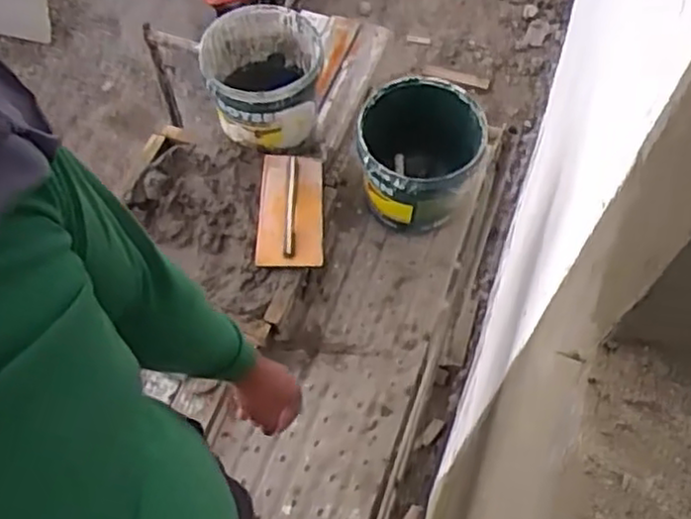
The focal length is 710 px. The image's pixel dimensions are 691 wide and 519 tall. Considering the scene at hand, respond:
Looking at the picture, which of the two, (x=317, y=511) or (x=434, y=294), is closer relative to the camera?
(x=317, y=511)

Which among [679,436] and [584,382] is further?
[584,382]

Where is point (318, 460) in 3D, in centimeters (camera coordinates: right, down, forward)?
(-6.1, 44.7, 157.6)

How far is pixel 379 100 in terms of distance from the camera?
1.69 metres

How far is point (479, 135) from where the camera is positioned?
67.15 inches

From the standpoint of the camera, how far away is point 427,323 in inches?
68.40

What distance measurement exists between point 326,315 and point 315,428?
276mm

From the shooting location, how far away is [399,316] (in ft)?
5.78

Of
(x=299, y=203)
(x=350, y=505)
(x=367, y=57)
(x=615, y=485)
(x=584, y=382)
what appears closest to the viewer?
(x=615, y=485)

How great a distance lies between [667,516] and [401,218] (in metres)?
1.10

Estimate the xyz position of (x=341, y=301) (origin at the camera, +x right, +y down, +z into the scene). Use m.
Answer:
(-0.011, 0.105, 1.771)

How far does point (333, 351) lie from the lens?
1.72 meters

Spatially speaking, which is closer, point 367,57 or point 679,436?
point 679,436

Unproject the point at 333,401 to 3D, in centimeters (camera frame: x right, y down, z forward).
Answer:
(-2.9, 33.4, 166.1)

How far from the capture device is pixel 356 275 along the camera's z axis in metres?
1.81

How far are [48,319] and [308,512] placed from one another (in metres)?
1.34

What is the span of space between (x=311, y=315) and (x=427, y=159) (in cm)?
53.5

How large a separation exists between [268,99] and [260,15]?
11.61 inches

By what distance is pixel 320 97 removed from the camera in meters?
2.10

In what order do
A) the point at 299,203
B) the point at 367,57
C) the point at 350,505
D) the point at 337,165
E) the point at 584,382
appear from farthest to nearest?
1. the point at 367,57
2. the point at 337,165
3. the point at 299,203
4. the point at 350,505
5. the point at 584,382

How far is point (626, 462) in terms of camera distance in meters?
0.77

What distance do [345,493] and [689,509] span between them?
0.92m

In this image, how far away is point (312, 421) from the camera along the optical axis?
162.4cm
